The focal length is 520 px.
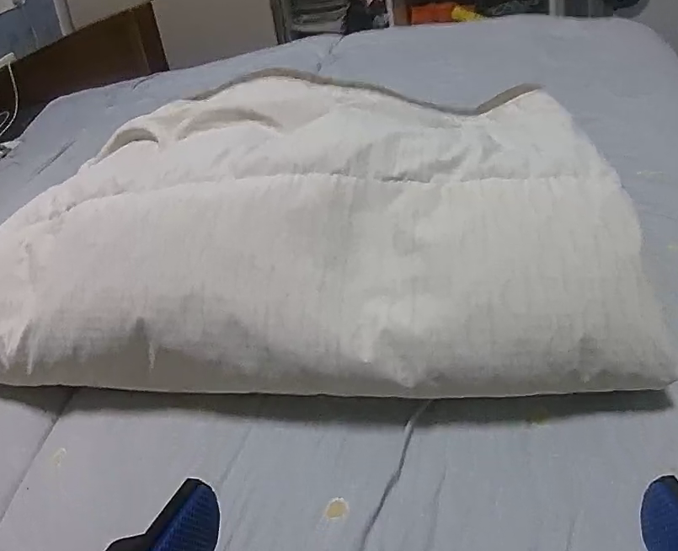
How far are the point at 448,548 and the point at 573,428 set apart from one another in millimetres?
91

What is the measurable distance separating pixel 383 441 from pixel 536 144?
0.645ft

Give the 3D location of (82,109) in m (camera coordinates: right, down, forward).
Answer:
(-0.645, -0.418, 1.133)

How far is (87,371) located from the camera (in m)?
0.319

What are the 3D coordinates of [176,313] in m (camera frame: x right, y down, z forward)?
(-0.093, 0.020, 0.286)

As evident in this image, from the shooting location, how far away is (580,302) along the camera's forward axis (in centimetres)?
24.5

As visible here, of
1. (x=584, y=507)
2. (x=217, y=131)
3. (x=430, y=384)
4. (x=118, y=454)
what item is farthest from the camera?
(x=217, y=131)

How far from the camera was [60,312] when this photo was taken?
319 millimetres

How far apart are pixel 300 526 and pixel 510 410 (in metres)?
0.126

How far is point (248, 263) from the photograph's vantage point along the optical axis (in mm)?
285

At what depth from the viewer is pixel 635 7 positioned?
1.574 m

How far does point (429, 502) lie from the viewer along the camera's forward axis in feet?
0.753

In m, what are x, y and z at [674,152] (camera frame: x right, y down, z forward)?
(0.332, -0.138, 0.440)

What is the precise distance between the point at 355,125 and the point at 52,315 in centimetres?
24.2

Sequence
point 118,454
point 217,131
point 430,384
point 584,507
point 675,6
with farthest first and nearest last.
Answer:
point 675,6 → point 217,131 → point 118,454 → point 430,384 → point 584,507

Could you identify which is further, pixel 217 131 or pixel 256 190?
pixel 217 131

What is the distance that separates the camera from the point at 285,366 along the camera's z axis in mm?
270

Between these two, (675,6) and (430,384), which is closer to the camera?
(430,384)

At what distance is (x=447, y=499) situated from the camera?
22.9 centimetres

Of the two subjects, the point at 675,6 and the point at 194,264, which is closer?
the point at 194,264

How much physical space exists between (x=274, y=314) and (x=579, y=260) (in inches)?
6.42

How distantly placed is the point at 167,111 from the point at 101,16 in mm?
1681

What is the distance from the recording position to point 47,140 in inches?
40.99
